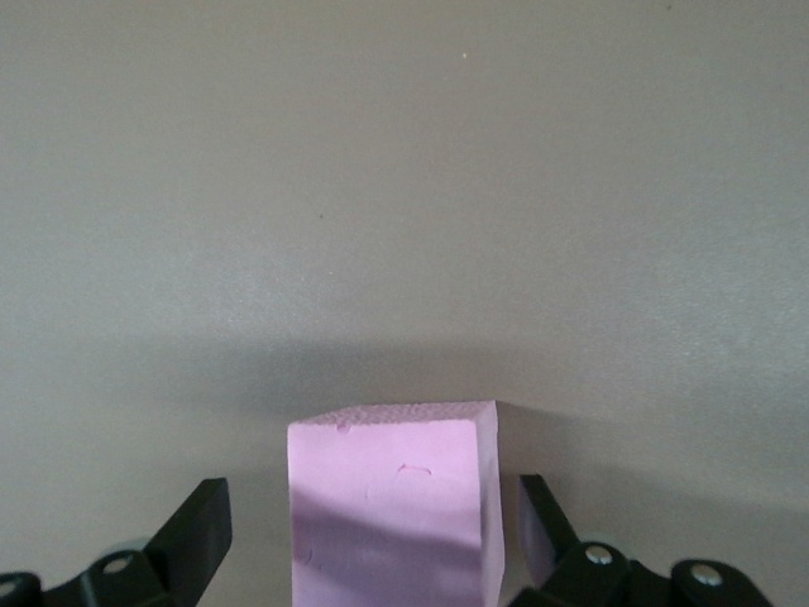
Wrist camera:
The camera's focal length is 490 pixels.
the pink block observed depth: 5.6 inches
fingertip-to-pink block lateral offset: Right by 0.3 inches
